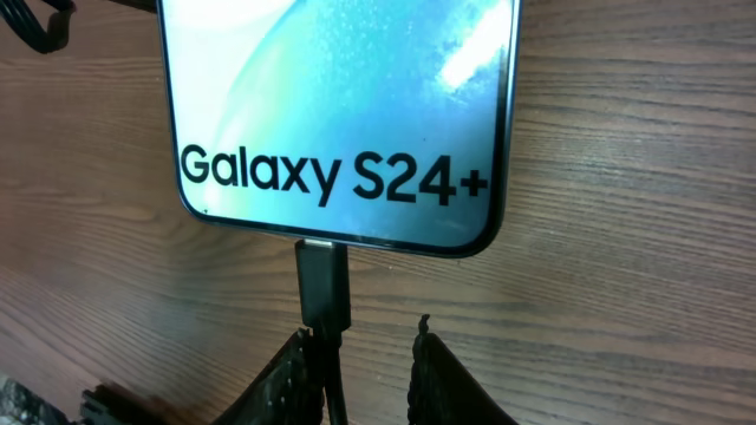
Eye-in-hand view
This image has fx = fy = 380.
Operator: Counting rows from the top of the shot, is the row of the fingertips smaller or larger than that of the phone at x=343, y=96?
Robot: larger
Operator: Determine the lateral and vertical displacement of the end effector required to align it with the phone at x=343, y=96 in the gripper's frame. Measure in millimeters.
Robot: 6 millimetres left, then 61 millimetres up
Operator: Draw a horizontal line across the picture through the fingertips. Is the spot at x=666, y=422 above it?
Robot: no
